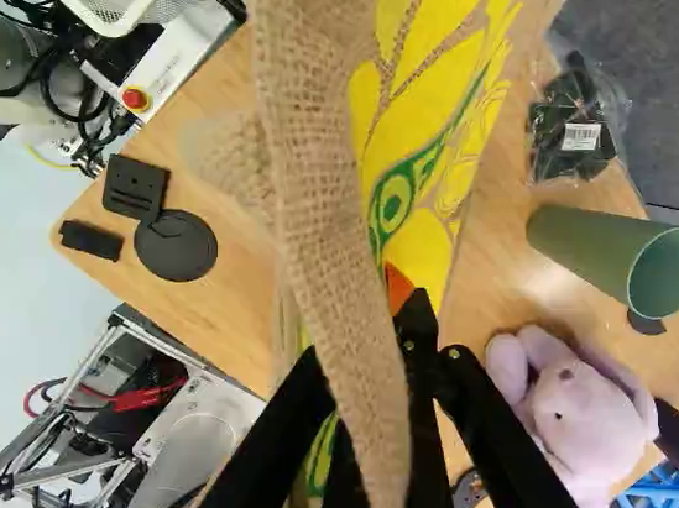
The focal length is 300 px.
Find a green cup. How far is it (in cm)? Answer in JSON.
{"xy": [651, 266], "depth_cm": 31.0}
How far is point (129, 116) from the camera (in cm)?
52.9
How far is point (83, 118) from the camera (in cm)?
53.1
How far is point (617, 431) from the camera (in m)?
0.314
